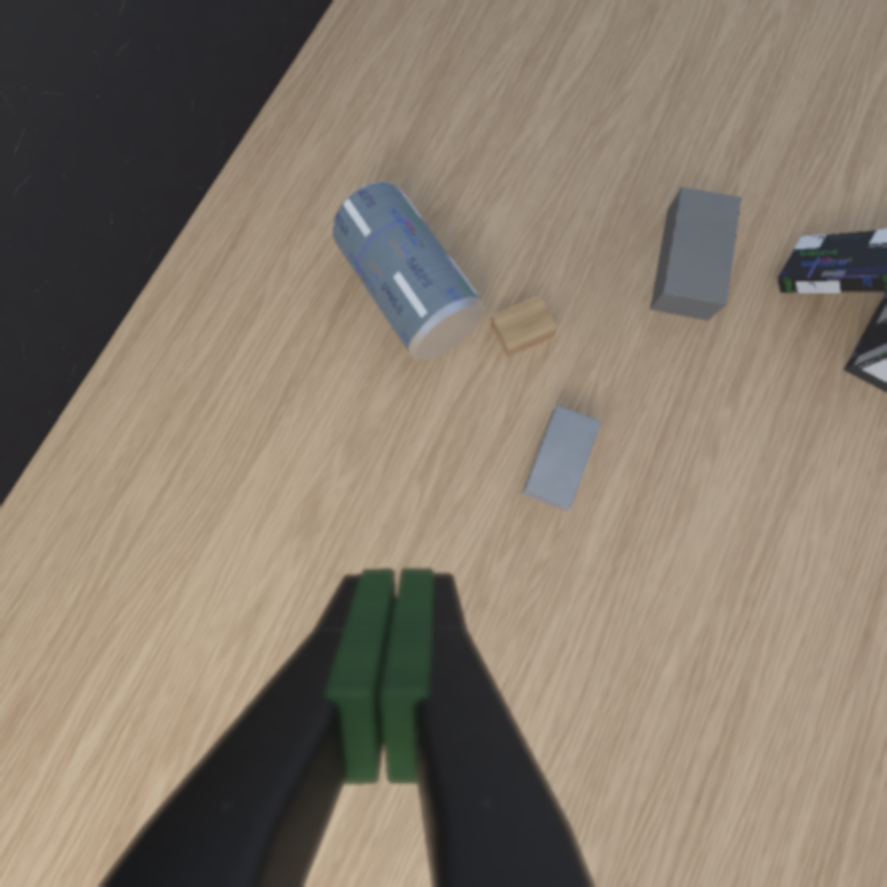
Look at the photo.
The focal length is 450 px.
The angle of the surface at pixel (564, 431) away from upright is 90°.
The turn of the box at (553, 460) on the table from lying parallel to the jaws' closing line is 67°.
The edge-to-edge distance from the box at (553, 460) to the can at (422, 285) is 3.4 inches.
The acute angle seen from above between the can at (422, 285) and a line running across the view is 57°.
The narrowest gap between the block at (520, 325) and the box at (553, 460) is 2.2 inches.
